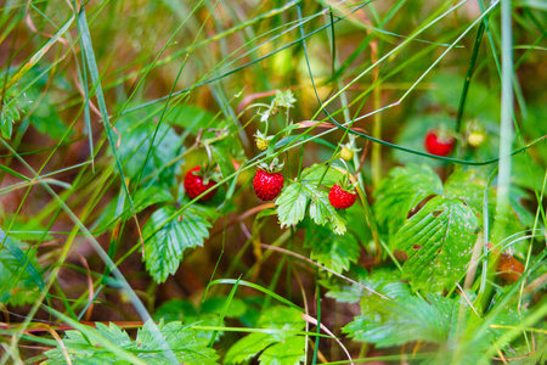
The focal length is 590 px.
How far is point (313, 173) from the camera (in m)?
0.232
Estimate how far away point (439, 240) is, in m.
0.231
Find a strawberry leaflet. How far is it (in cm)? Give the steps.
Location: (438, 243)
Edge pixels: (417, 290), (456, 200)
Size in the image = √((456 - 417)² + (290 - 200)²) = 98 px
True size ≈ 3.8 cm
Distance = focal length · true size / size in the image = 590 · 3.8 / 98 = 22.9 cm
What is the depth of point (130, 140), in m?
0.274
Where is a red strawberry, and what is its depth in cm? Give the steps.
Location: (198, 185)
Edge pixels: (187, 172), (209, 198)
Size in the image = √((209 - 187)² + (198 - 172)²) = 34 px
True size ≈ 1.5 cm
Distance = focal length · true size / size in the image = 590 · 1.5 / 34 = 26.0 cm
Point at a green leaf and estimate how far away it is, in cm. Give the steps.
Location: (402, 320)
Edge pixels: (343, 329), (456, 316)
Size in the image = √((456 - 343)² + (329 - 316)²) = 114 px
True size ≈ 4.0 cm
Distance = focal length · true size / size in the image = 590 · 4.0 / 114 = 20.7 cm
